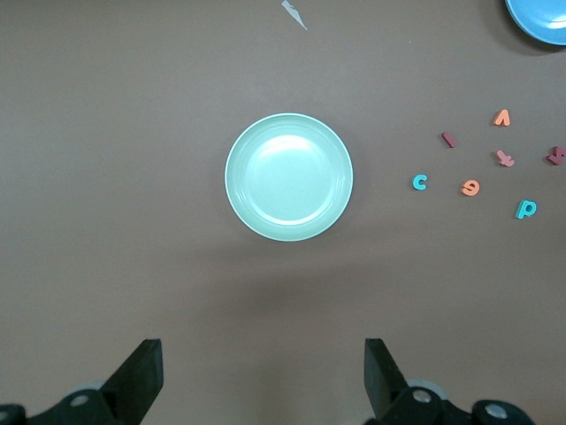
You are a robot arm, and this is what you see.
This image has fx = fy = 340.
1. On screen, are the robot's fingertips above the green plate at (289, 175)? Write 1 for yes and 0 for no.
0
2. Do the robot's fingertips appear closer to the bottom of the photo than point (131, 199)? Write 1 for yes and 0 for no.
1
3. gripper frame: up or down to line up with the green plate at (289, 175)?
up
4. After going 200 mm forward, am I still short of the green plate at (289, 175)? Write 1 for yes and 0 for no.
1
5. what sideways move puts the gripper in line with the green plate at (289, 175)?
16 mm to the right
